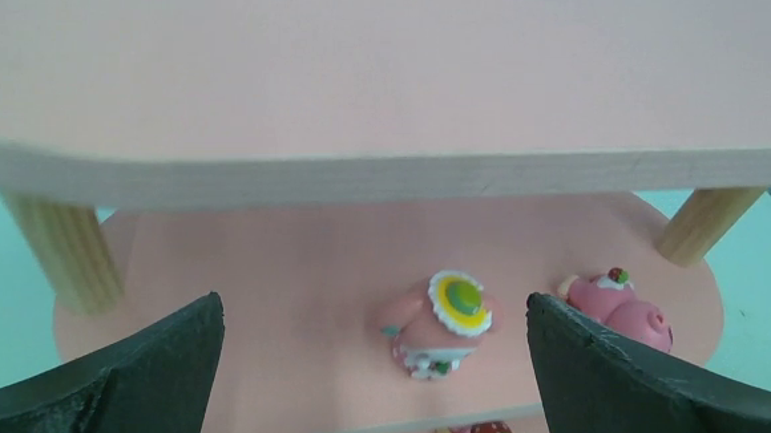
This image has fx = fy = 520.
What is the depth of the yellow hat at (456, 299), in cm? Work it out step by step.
Actual size ≈ 3.3 cm
Opposite edges: (446, 270), (471, 337)
Size in pixels = √((471 − 446)² + (337 − 270)²) = 72 px
Depth = focal length × actual size / size in pixels = 520 × 3.3 / 72 = 23.8 cm
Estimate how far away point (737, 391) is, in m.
0.08
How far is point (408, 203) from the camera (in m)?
0.35
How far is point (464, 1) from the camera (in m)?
0.18
